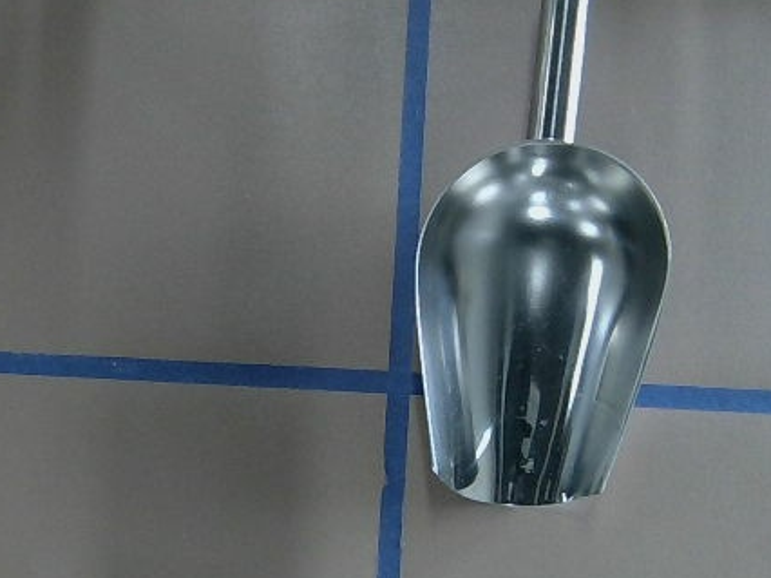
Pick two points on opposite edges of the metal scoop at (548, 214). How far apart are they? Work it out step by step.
True span: about 8.8 cm
Opposite edges: (429, 214), (663, 214)
Apparent span = 663 - 429 = 234 px
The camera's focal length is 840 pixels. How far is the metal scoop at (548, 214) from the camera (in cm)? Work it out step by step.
Distance = focal length * true span / apparent span = 840 * 8.8 / 234 = 31.6 cm
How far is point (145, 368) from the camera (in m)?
0.373
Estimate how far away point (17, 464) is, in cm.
37.3
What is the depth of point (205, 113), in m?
0.380
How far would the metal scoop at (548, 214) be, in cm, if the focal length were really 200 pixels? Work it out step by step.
Distance = focal length * true span / apparent span = 200 * 8.8 / 234 = 7.5 cm
